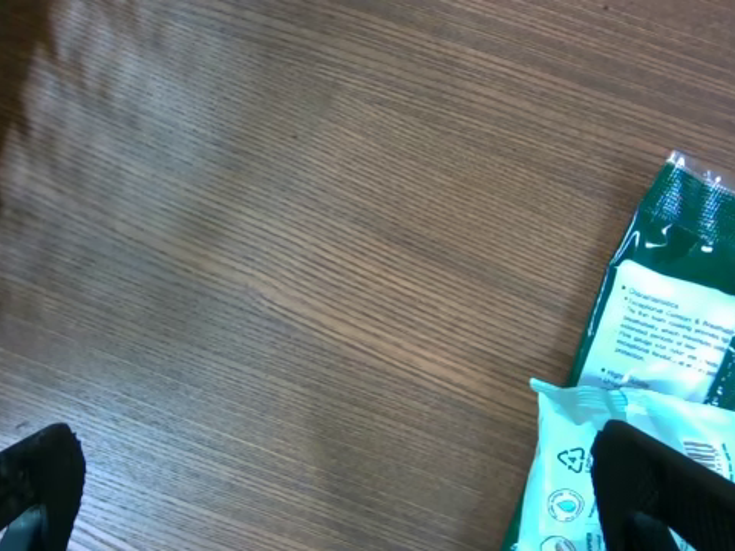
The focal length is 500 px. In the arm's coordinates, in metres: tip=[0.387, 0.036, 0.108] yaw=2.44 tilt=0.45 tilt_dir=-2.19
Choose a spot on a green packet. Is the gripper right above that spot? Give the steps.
Green packet: pixel (708, 291)
Going straight down, the gripper lands at: (349, 354)
Offset right in the picture ≈ 0.145 m
Offset up in the picture ≈ 0.030 m
Picture right, in the arm's axes = (cos(yaw), sin(yaw)) = (cos(2.44), sin(2.44)) = (-0.764, 0.645)
Picture up, in the arm's axes = (-sin(yaw), cos(yaw)) = (-0.645, -0.764)
Move = offset right × picture right + offset up × picture up = 0.145 × (-0.764, 0.645) + 0.030 × (-0.645, -0.764) = (-0.130, 0.071) m
New position = tip + move = (0.387, 0.036) + (-0.130, 0.071) = (0.257, 0.107) m
Length of the move = √((-0.130)² + 0.071²) = 0.148 m
Lined up (within 0.02 m)? 0.148 ≥ 0.02, so no
